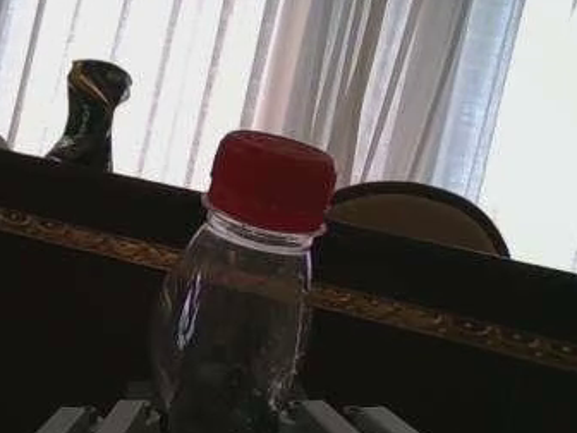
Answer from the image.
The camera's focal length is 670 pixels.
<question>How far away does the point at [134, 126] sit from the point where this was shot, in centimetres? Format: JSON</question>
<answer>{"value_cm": 265.6}</answer>
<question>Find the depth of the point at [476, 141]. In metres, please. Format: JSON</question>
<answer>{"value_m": 2.619}</answer>
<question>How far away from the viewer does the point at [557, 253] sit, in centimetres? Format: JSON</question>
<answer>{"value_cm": 254.8}</answer>
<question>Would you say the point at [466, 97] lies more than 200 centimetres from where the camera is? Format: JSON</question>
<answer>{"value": true}</answer>
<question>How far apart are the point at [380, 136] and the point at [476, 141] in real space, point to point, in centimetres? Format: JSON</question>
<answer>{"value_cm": 34.4}</answer>
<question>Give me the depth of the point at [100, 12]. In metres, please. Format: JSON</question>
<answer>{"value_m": 2.698}</answer>
